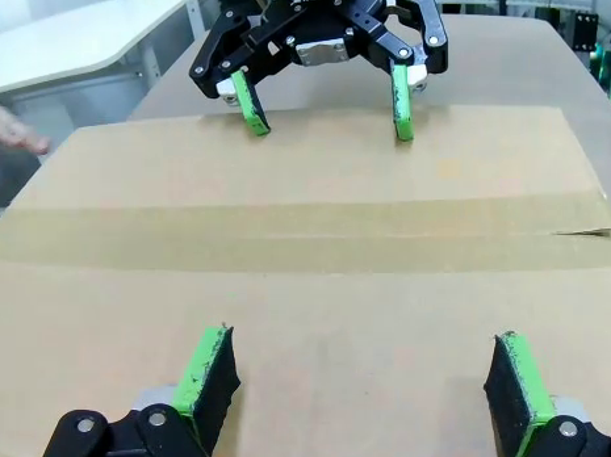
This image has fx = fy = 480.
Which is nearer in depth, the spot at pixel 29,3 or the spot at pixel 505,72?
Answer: spot at pixel 505,72
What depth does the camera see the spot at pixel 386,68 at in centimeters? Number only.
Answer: 27.1
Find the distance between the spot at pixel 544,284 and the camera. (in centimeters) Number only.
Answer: 17.3
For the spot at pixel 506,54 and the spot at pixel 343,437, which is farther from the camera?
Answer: spot at pixel 506,54
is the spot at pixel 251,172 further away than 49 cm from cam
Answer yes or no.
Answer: no
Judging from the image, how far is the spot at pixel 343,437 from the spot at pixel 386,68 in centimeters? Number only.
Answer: 21.1
